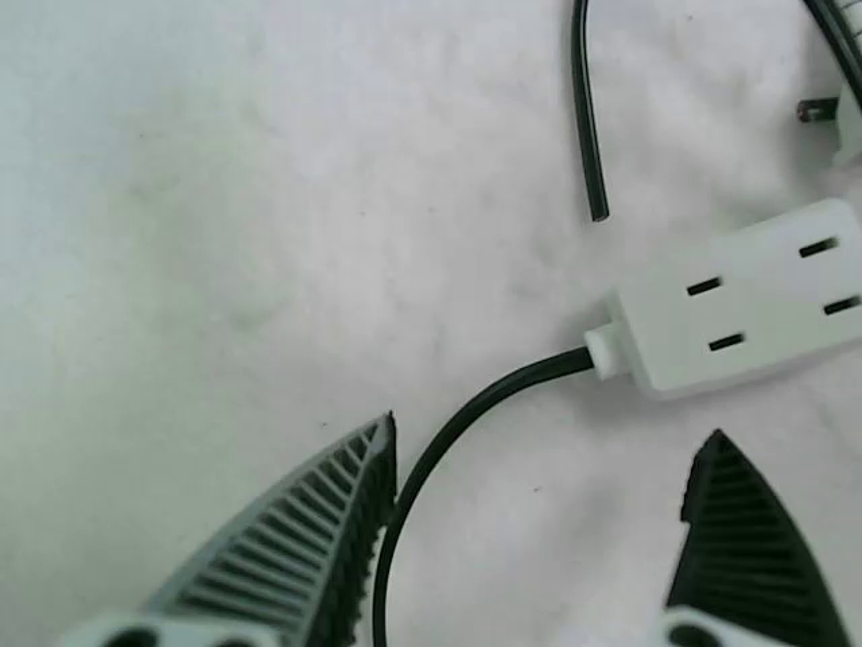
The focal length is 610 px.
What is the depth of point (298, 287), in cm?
15.8
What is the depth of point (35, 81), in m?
0.179
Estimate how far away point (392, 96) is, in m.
0.155
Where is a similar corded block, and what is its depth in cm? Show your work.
Location: (738, 307)
Endpoints: (709, 237), (750, 378)
Size in pixels = sqrt((750 - 709)^2 + (378 - 237)^2) = 147 px
True size ≈ 2.9 cm
Depth = focal length * true size / size in pixels = 610 * 2.9 / 147 = 12.0 cm
